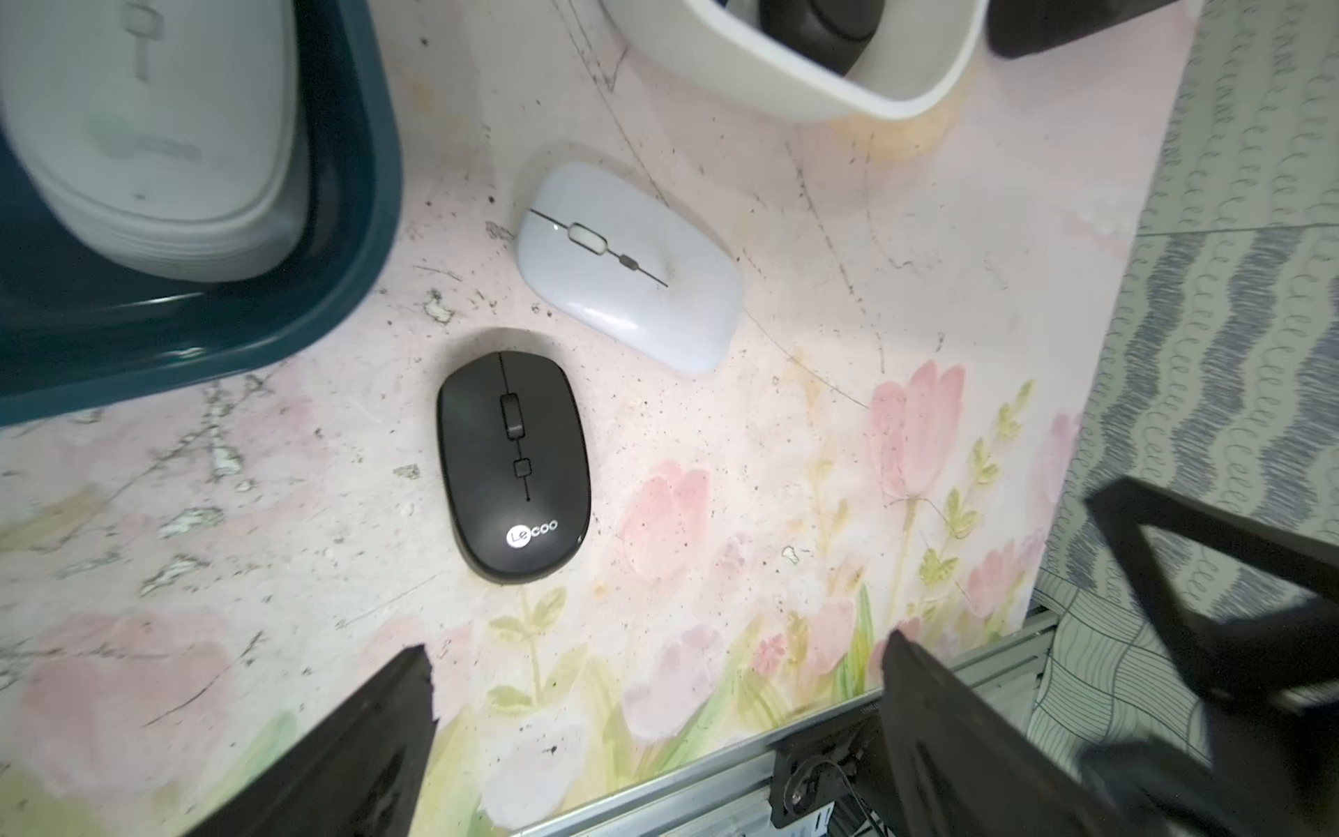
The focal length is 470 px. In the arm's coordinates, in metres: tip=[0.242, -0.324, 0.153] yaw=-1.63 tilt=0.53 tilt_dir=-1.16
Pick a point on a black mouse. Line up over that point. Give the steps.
Black mouse: at (509, 423)
Going straight down, the gripper lands at: (531, 478)
Gap right in the picture: about -0.006 m
Gap up in the picture: about 0.022 m
Picture right, in the arm's axes = (cos(yaw), sin(yaw)) = (cos(-1.63), sin(-1.63)) = (-0.059, -0.998)
Picture up, in the arm's axes = (-sin(yaw), cos(yaw)) = (0.998, -0.059)
Move = gap right * picture right + gap up * picture up = -0.006 * (-0.059, -0.998) + 0.022 * (0.998, -0.059) = (0.022, 0.005) m
Target = tip + move = (0.242, -0.324) + (0.022, 0.005) = (0.264, -0.319) m
Distance to move = sqrt(0.022^2 + 0.005^2) = 0.023 m
Lined up already (within 0.02 m)? 0.023 >= 0.02, so no
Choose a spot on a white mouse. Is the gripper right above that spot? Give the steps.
White mouse: at (616, 259)
Going straight down, the gripper lands at: (531, 478)
Gap right in the picture: about 0.039 m
Gap up in the picture: about 0.081 m
Picture right, in the arm's axes = (cos(yaw), sin(yaw)) = (cos(-1.63), sin(-1.63)) = (-0.059, -0.998)
Picture up, in the arm's axes = (-sin(yaw), cos(yaw)) = (0.998, -0.059)
Move = gap right * picture right + gap up * picture up = 0.039 * (-0.059, -0.998) + 0.081 * (0.998, -0.059) = (0.079, -0.044) m
Target = tip + move = (0.242, -0.324) + (0.079, -0.044) = (0.321, -0.368) m
Distance to move = sqrt(0.079^2 + (-0.044)^2) = 0.090 m
Lined up (within 0.02 m)? 0.090 >= 0.02, so no
